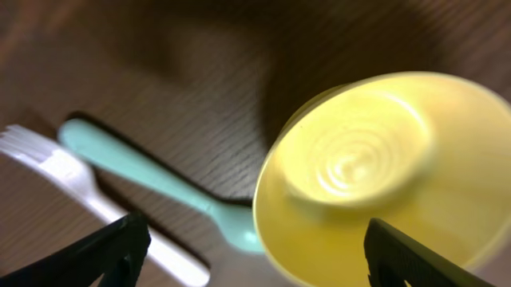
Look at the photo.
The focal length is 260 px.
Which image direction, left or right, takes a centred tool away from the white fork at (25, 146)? right
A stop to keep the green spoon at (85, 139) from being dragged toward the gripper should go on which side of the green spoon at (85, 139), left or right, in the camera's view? right
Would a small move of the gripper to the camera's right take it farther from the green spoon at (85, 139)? yes
